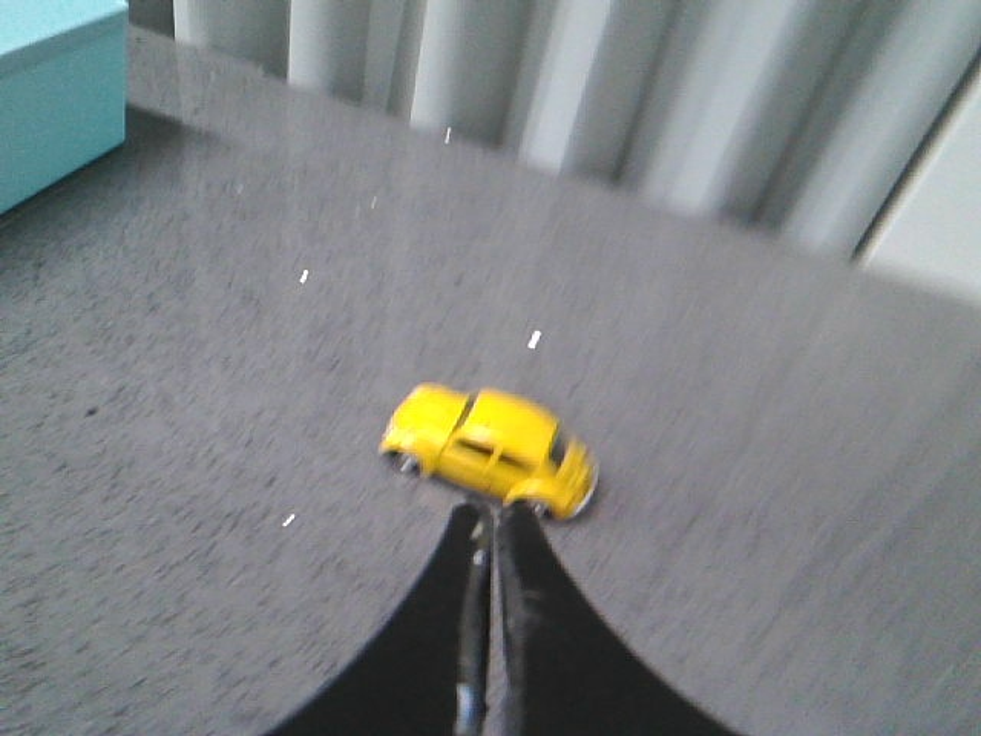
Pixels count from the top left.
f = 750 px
The yellow beetle lies roughly 24.5 centimetres from the fingertips.
